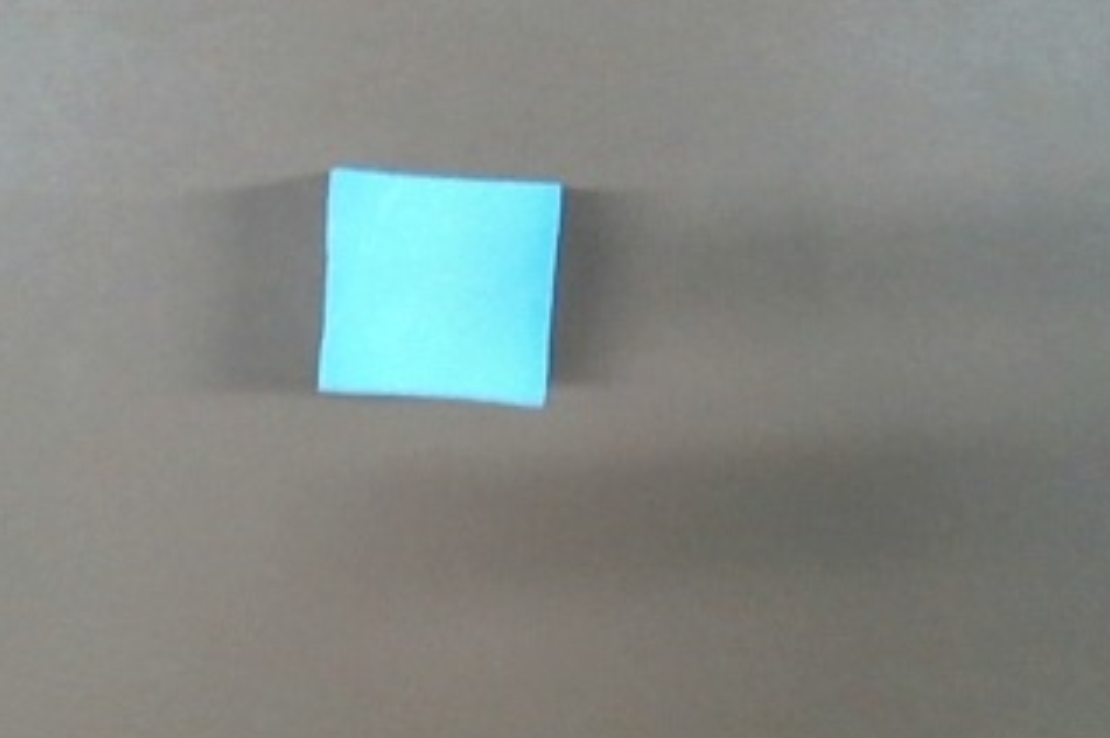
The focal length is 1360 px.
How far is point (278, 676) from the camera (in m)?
0.43
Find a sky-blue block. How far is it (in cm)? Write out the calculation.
Pixel: (439, 260)
Opposite edges: (329, 280), (552, 295)
Size in pixels = √((552 − 329)² + (295 − 280)²) = 224 px
Actual size ≈ 6.0 cm
Distance from the camera = focal length × actual size ÷ size in pixels = 1360 × 6.0 ÷ 224 = 36.4 cm
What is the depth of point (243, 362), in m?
0.42
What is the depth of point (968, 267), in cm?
42.3
